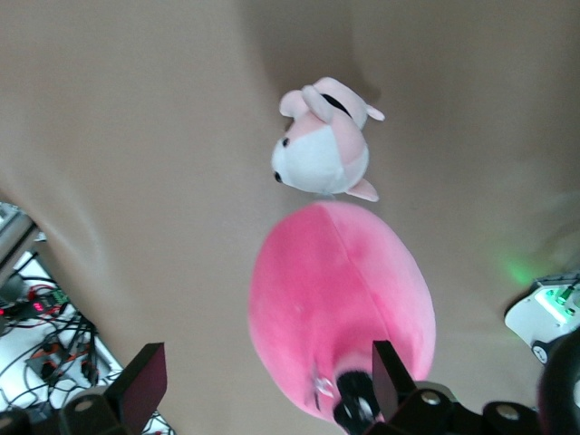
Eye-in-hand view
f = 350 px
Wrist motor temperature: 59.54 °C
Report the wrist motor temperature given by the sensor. The wrist motor temperature is 59.54 °C.
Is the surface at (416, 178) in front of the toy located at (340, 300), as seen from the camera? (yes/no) no
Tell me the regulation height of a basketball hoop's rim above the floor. A regulation basketball rim is 10 feet, or about 3.05 metres, above the floor.
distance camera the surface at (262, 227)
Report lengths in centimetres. approximately 62.8 cm
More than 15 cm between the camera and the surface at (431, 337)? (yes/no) yes
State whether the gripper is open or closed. Open
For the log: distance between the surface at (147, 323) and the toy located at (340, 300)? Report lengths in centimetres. approximately 65.2 cm
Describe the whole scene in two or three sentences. A bright pink, rounded plush item and a smaller pale pink and white stuffed animal rest on a plain beige surface. Dark gripper parts show along the bottom edge, with a tangle of wires and electronics at the lower left. A white device with a glowing green light sits at the right edge.
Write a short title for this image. Soft toys below a robot gripper
